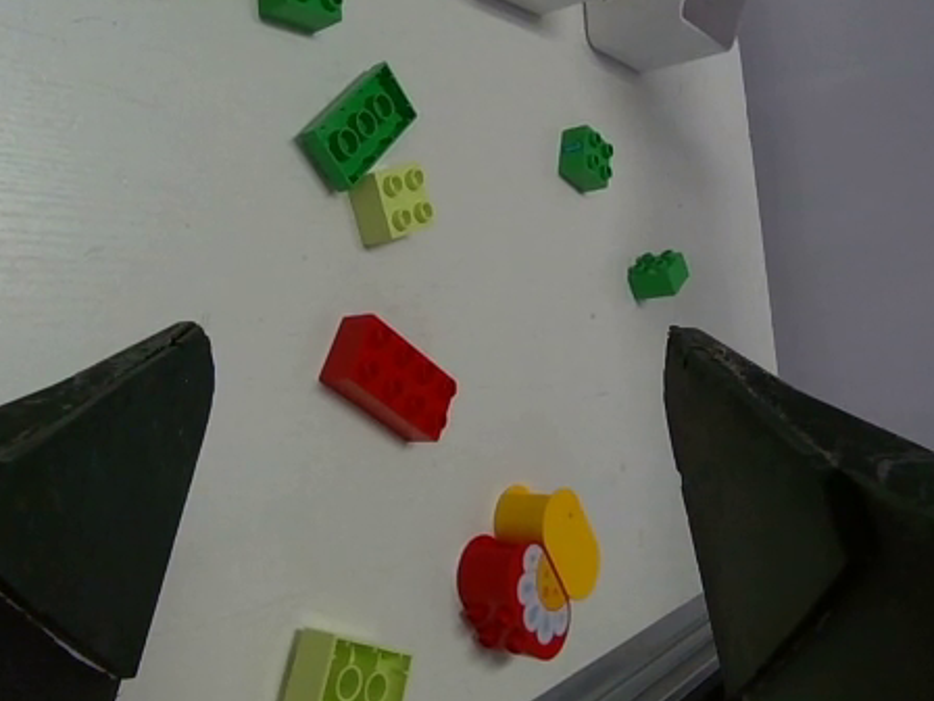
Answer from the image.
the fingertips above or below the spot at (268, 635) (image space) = above
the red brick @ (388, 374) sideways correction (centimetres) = 3 left
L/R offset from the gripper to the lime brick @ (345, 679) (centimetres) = 4 left
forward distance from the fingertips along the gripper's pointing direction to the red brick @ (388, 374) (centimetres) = 10
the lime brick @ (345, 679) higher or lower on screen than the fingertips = lower
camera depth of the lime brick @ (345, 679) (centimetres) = 32
